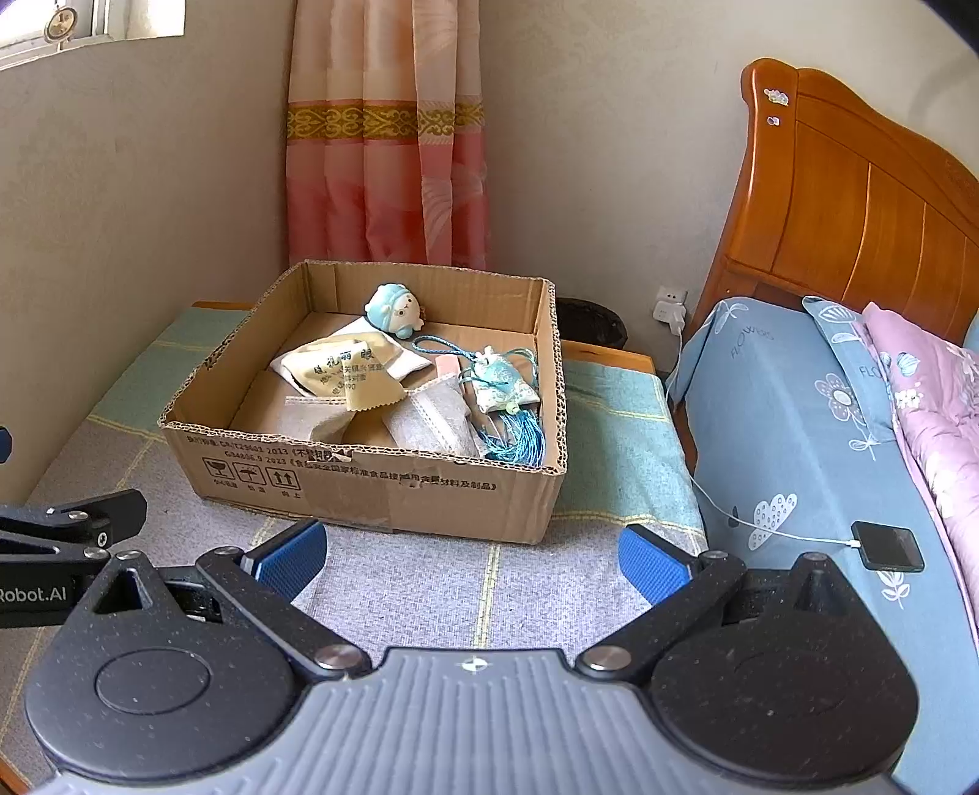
**Relative to the tassel, is the small blue plush toy up or down in the image?
A: up
B: down**
A: up

**Against the small blue plush toy, is the open cardboard box at <380, 490> farther from or nearer to the camera? Choose farther or closer.
A: farther
B: closer**
B: closer

**Is the small blue plush toy over 2.6 cm wide?
A: No
B: Yes**
B: Yes

**where is the tassel at <521, 438> relative to the open cardboard box at <380, 490> in camera left/right, up/down, forward/back terms?
A: 8.9 cm to the left, 2.7 cm down and 7.2 cm forward
B: 8.9 cm to the right, 2.7 cm up and 7.2 cm forward
C: 8.9 cm to the left, 2.7 cm up and 7.2 cm forward
D: 8.9 cm to the right, 2.7 cm down and 7.2 cm forward**
B: 8.9 cm to the right, 2.7 cm up and 7.2 cm forward

